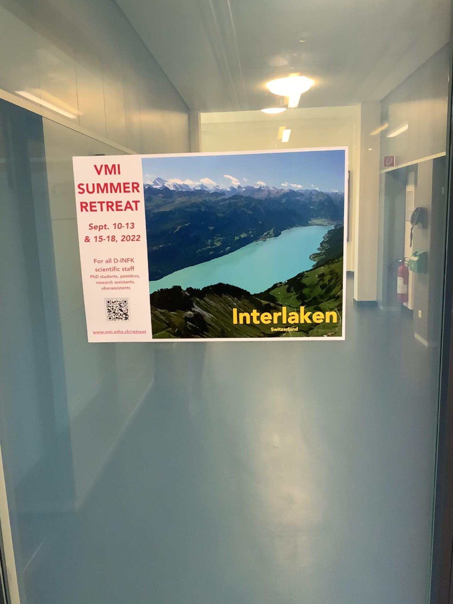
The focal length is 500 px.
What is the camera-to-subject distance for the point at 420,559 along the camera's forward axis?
2367 mm

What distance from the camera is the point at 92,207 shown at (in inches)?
31.3

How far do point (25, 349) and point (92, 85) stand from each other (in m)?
1.70

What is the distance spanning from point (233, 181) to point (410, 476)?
9.17ft

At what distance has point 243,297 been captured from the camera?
81 centimetres

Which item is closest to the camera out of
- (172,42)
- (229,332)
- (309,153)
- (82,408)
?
(309,153)

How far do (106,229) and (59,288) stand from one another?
1.89 meters

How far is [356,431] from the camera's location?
142 inches

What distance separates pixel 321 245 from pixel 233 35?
14.2 ft

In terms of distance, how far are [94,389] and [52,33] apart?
1972mm

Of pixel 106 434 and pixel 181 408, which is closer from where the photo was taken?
pixel 106 434

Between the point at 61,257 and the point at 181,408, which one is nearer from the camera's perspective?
the point at 61,257

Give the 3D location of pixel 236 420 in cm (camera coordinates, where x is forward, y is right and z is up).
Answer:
(392, 8, -97)

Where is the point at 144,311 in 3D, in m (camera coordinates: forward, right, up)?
(0.82, -0.13, -0.03)

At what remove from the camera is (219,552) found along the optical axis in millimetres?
2408

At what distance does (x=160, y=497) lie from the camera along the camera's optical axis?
2.88 meters

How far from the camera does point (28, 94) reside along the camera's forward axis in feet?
7.57

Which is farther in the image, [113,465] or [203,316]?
[113,465]

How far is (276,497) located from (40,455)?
1.33 metres

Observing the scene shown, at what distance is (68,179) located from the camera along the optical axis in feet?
8.43

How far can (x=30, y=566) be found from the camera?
7.62 feet

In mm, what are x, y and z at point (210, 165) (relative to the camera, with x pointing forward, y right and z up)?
(780, -24, 202)

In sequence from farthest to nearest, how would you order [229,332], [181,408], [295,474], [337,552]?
[181,408], [295,474], [337,552], [229,332]
